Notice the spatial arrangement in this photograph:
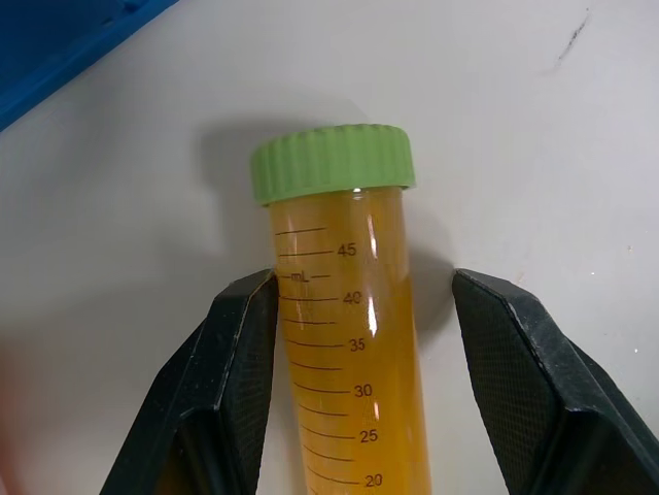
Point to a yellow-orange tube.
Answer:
(345, 341)

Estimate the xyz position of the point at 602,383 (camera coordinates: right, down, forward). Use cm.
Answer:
(4.2, 2.1, 6.3)

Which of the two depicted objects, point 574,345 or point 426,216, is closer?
point 574,345

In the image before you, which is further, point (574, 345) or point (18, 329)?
point (18, 329)

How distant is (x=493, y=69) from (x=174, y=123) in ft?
0.28

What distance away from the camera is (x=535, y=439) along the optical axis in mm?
65

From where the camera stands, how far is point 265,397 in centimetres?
8.8

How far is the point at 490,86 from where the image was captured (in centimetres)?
10.7

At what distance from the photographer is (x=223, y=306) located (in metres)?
0.08

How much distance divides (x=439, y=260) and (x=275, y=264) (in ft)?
0.14

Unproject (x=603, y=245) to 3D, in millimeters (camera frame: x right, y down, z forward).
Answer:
(72, -1, 107)

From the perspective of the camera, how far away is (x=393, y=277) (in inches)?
3.57

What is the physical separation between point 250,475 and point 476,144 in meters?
0.09

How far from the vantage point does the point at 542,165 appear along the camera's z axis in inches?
4.20

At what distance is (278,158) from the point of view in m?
0.09

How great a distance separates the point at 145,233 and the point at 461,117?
0.09m

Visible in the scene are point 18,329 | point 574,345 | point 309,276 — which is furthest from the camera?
point 18,329

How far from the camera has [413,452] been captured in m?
0.09
